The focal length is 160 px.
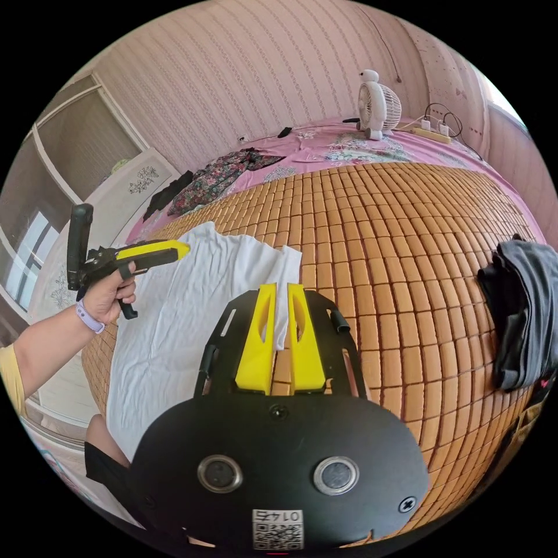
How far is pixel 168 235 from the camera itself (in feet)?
1.691

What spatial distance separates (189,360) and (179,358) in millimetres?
26

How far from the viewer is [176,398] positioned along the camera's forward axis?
18.2 centimetres

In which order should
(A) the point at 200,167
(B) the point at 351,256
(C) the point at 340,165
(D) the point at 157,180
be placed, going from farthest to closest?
(A) the point at 200,167, (D) the point at 157,180, (C) the point at 340,165, (B) the point at 351,256

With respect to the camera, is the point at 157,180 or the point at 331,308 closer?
the point at 331,308

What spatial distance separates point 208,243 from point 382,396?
394 mm

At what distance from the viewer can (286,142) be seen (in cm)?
62.8

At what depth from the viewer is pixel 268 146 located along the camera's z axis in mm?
665

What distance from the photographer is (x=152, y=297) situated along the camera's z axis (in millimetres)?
337

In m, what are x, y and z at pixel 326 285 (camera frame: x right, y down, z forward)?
(0.059, 0.002, 0.198)

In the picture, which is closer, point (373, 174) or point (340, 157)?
point (373, 174)

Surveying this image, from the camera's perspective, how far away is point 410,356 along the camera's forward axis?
12.2 centimetres

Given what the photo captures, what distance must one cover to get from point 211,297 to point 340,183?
34.4 cm

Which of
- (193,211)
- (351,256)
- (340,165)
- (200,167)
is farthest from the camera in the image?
(200,167)

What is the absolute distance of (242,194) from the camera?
426 mm

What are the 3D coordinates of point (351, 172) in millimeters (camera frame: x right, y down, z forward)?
(171, -262, 309)

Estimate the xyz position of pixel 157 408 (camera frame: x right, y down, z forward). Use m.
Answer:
(-0.208, 0.212, 0.181)

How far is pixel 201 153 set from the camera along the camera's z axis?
1.146 meters

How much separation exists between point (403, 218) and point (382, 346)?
0.203 m

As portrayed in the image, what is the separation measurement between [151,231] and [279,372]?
94.0 centimetres

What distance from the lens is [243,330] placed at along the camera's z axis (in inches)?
3.11

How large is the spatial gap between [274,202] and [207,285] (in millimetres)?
227

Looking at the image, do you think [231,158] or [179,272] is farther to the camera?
[231,158]
